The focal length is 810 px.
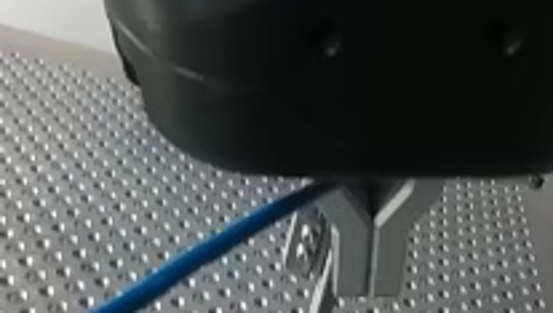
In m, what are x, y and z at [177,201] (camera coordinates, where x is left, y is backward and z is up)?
(0.062, -0.509, -0.028)

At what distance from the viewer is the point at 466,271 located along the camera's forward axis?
50.3cm

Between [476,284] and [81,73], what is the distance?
1.215 feet

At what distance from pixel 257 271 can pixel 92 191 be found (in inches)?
4.68

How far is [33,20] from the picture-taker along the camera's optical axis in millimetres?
1230

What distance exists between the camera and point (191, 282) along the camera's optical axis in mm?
430

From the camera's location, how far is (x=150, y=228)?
47.2 centimetres

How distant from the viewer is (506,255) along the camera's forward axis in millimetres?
533

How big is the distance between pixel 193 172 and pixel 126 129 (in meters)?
0.074

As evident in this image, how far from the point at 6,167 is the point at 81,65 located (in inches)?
8.23

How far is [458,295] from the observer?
1.551 ft

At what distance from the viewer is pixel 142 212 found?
48.8cm

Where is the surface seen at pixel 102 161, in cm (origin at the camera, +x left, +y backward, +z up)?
(11.4, -54.1, -0.4)

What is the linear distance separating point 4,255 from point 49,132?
16.2cm

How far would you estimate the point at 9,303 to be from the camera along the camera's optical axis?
1.255ft

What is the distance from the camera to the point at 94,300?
0.396 metres

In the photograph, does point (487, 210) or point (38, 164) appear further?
point (487, 210)

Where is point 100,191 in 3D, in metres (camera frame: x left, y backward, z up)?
(0.108, -0.503, -0.022)
